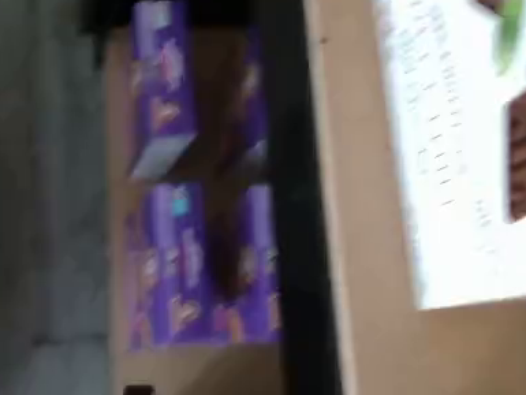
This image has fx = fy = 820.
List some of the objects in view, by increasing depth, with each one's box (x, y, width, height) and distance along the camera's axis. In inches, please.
purple box: [141, 185, 73, 162]; 28.7 in
purple box: [230, 186, 50, 157]; 30.0 in
purple box: [131, 0, 66, 179]; 30.9 in
purple box: [225, 29, 43, 136]; 33.7 in

